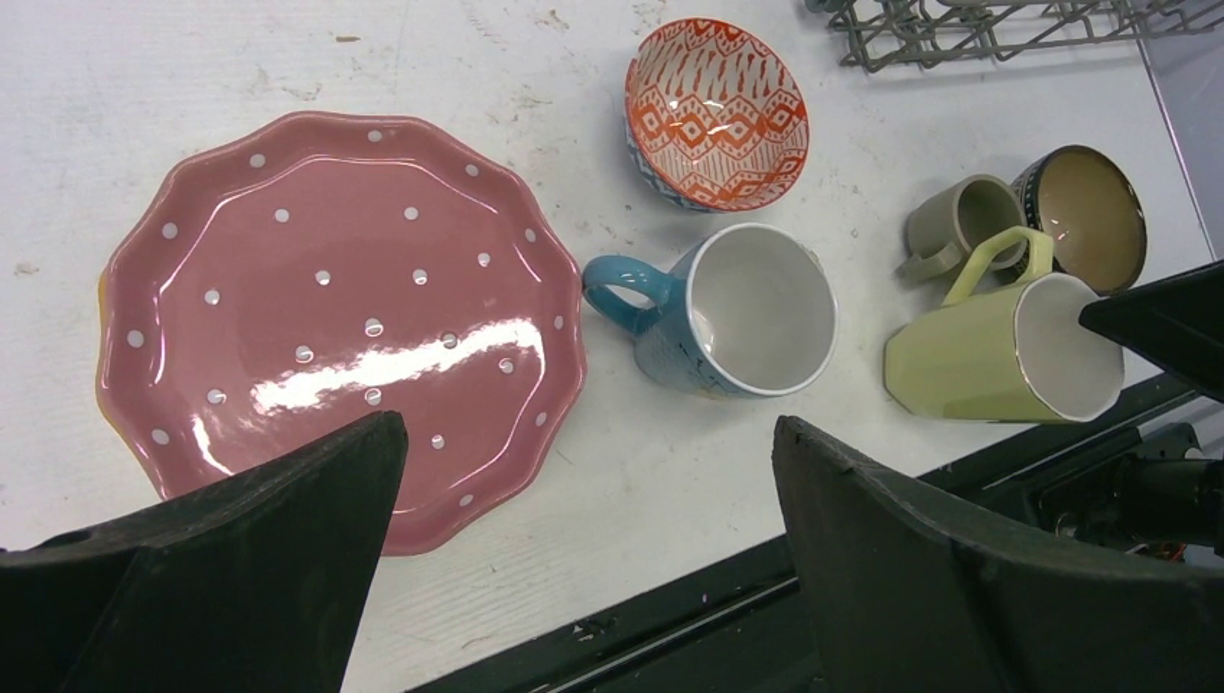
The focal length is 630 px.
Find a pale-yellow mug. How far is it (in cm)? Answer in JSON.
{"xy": [996, 360], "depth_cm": 34.0}
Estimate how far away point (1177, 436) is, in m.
0.521
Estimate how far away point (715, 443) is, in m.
0.385
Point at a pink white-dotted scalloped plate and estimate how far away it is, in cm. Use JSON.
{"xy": [342, 280], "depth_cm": 28.0}
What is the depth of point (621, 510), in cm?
36.0
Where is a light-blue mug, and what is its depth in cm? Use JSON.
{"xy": [732, 332], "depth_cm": 36.5}
